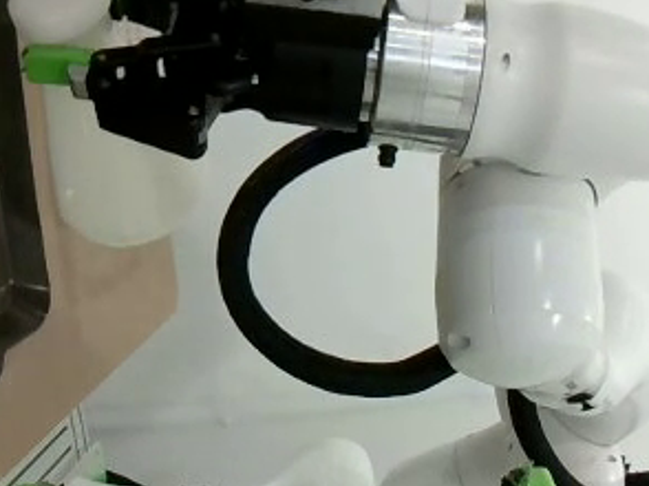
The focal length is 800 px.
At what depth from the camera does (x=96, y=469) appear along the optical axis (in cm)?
107.0

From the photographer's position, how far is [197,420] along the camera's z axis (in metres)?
1.82

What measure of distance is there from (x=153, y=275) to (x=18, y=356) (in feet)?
1.22

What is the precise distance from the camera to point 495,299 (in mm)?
394

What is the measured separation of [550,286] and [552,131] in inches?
3.13

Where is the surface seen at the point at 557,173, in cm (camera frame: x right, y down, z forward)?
(11.4, -3.4, 38.2)

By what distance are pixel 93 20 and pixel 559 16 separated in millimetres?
232

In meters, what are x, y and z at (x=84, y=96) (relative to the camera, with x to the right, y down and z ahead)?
(-0.118, -0.073, 0.382)

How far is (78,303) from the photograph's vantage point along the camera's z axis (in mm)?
742

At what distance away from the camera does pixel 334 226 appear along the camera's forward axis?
1697 millimetres

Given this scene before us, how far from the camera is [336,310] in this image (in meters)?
1.75

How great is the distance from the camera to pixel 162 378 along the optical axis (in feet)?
5.89

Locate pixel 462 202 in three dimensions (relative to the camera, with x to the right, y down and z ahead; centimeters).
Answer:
(7.0, -2.1, 40.4)

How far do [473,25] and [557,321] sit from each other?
0.498 ft

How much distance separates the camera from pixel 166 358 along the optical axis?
1783 millimetres

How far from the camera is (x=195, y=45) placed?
380 mm

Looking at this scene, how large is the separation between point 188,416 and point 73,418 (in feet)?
2.63
